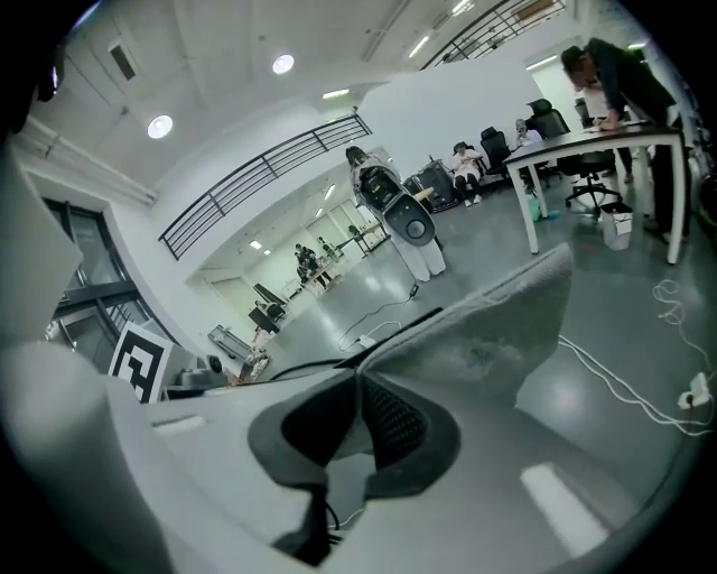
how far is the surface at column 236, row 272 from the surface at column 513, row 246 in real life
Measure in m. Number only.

7.132

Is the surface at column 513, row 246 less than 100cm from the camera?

No

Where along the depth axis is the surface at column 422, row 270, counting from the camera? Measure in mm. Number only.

1652

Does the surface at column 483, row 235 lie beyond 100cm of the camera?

Yes

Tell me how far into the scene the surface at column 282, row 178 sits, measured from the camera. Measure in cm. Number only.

336.6

